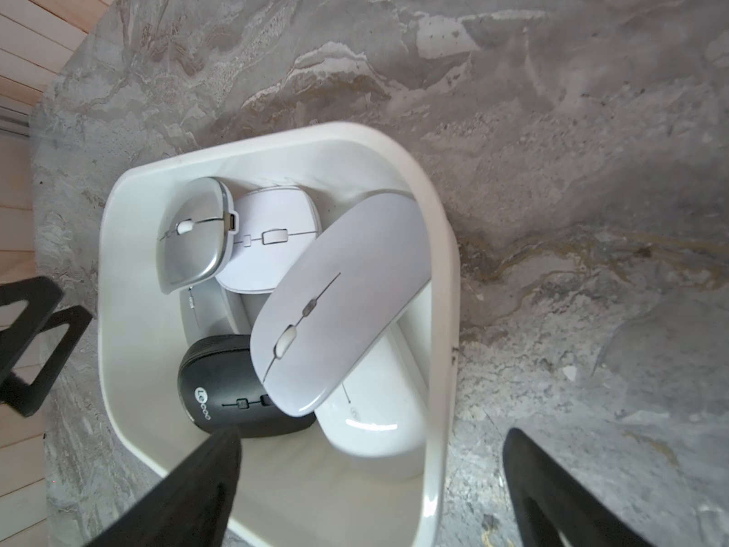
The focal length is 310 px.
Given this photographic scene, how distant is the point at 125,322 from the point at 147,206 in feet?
0.257

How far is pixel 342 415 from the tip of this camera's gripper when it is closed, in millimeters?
62

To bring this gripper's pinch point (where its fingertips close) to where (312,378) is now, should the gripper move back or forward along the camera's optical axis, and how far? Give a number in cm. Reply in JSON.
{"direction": "forward", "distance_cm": 3.0}

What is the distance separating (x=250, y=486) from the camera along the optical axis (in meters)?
0.156

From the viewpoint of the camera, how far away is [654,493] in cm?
11.7

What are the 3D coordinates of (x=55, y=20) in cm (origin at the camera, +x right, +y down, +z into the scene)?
(-41.5, -31.8, 41.4)

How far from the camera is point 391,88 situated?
174 mm

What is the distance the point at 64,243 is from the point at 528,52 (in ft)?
1.988

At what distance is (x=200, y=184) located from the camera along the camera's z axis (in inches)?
7.31

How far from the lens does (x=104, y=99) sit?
38.1cm

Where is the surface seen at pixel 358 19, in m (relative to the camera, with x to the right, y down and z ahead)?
(-0.003, -0.145, 0.186)

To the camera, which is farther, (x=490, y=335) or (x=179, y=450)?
(x=179, y=450)

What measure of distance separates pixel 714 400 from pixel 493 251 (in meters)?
0.092

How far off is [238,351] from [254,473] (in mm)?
60

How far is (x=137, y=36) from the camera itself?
33.4 centimetres

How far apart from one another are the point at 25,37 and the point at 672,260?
0.745 m

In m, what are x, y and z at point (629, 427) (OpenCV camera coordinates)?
(0.107, 0.058, 0.121)

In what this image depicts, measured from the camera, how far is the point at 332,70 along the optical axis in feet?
0.643

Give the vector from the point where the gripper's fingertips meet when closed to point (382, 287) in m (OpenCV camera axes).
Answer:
(0.004, -0.044, 0.028)

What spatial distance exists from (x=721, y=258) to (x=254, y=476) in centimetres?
22.0

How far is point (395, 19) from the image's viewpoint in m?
0.172

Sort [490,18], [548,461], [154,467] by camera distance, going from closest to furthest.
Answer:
[548,461], [490,18], [154,467]

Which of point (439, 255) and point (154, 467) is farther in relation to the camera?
point (154, 467)

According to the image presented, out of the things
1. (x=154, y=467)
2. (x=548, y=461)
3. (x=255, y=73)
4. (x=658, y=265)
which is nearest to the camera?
(x=548, y=461)

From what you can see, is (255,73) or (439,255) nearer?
(439,255)

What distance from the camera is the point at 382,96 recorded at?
17.6 centimetres

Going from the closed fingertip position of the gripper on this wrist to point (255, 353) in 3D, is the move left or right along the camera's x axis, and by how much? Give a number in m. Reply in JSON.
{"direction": "left", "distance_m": 0.054}
